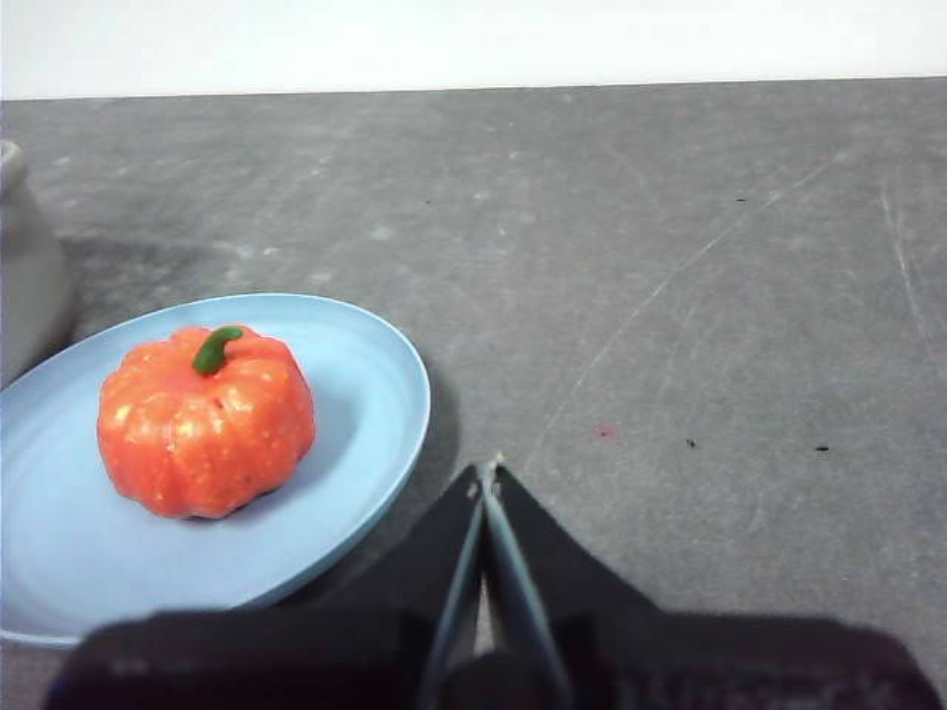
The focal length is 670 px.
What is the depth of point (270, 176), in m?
0.559
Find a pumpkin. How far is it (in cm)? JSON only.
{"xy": [206, 419], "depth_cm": 23.7}
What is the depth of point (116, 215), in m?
0.515
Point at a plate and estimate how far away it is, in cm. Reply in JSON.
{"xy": [370, 398], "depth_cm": 31.8}
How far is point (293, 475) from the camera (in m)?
0.285
